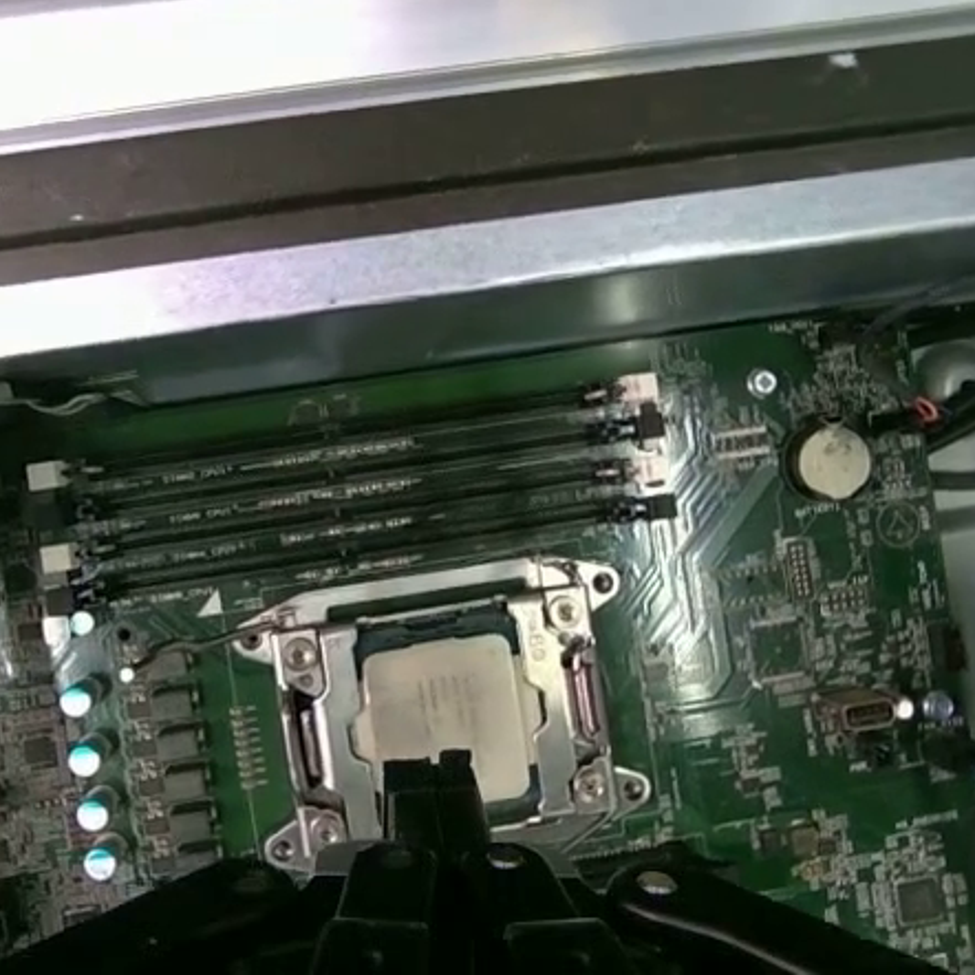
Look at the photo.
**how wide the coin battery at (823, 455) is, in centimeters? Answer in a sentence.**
To grasp the coin battery at (823, 455), the gripper must open about 2.3 centimeters.

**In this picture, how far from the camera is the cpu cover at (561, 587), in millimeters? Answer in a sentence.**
The distance between the lens and the cpu cover at (561, 587) is 229 millimeters.

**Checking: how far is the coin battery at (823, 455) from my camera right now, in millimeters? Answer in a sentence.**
The coin battery at (823, 455) appears at a camera distance of 232 millimeters.

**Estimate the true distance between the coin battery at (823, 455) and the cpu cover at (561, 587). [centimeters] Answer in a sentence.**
A string stretched from the coin battery at (823, 455) to the cpu cover at (561, 587) would measure 7.9 centimeters.

